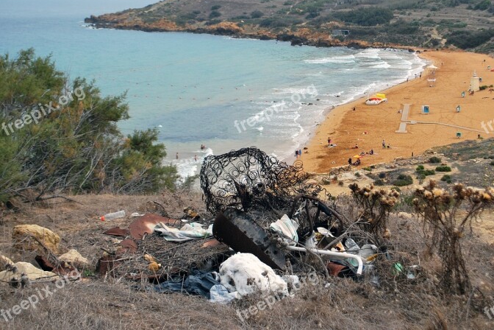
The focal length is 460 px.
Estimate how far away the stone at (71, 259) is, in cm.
523.0
